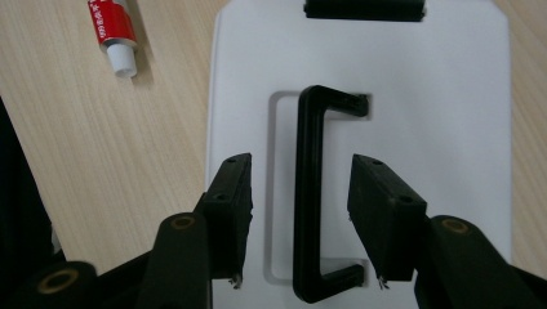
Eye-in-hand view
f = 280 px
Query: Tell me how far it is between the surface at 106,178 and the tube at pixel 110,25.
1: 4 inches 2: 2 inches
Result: 1
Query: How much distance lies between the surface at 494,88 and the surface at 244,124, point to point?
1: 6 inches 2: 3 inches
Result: 1
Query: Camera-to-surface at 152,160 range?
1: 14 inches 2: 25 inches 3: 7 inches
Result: 3
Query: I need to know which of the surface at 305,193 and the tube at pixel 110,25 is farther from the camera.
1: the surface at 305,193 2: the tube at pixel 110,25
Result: 2
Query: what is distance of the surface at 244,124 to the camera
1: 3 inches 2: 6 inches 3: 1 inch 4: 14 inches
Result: 2
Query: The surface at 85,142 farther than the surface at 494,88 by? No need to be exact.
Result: 1 inch.
